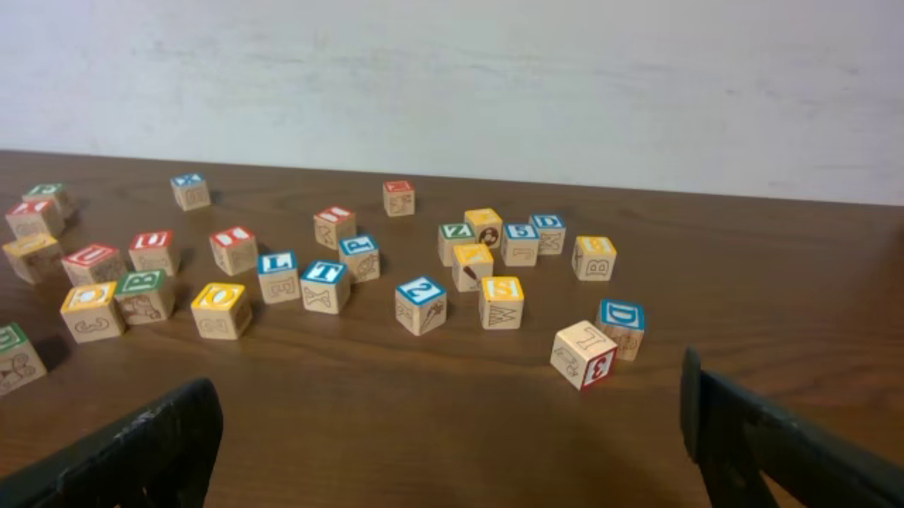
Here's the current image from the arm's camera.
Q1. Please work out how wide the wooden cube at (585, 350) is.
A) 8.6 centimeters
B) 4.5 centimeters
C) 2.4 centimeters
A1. B

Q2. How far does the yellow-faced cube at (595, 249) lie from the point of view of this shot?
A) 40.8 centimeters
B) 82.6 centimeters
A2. A

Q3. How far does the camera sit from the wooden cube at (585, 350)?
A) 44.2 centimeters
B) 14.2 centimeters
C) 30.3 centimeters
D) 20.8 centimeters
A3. C

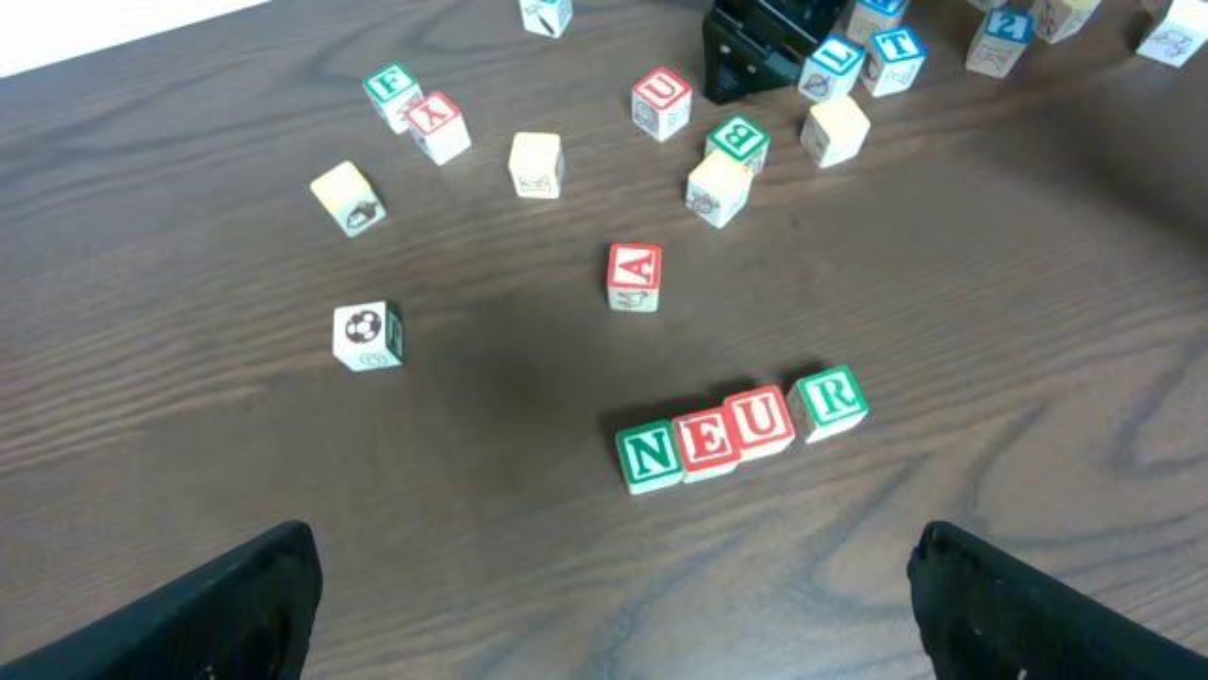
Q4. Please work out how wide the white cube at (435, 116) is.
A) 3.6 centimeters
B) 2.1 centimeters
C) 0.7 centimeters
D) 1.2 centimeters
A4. A

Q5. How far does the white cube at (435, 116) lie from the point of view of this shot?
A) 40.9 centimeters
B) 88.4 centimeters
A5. A

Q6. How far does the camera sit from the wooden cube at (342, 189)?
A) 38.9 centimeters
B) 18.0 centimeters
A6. A

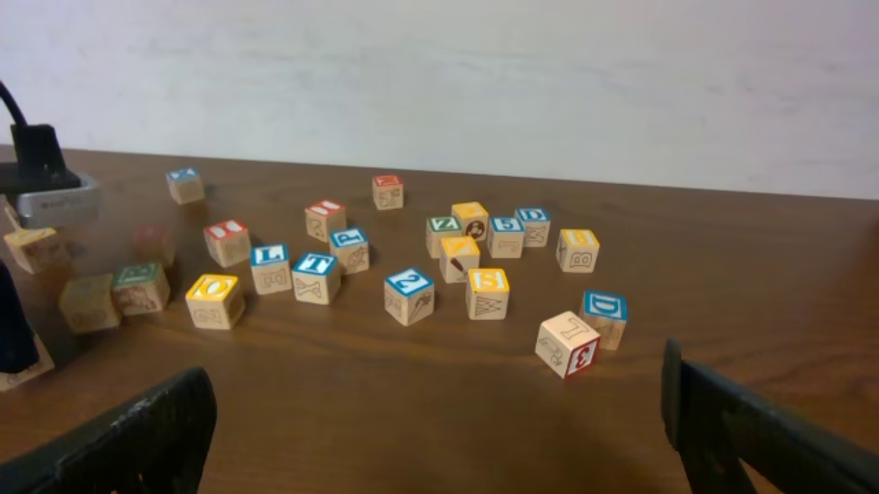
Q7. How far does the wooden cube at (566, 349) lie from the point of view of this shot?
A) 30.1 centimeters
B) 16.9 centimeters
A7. A

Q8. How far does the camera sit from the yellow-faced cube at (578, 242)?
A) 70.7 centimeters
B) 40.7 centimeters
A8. B

